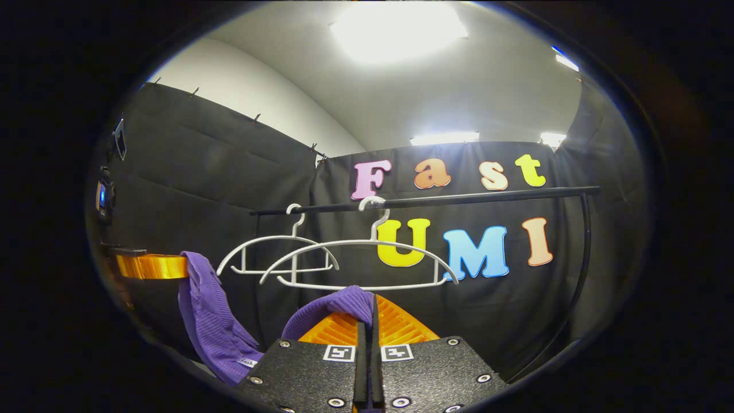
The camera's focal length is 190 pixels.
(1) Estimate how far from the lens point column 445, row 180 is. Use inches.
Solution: Estimated at 41.1 inches.
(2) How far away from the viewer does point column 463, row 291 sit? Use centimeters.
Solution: Looks like 74.0 centimeters.
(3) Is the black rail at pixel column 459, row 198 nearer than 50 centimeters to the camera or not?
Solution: yes
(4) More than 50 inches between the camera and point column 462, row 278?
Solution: no
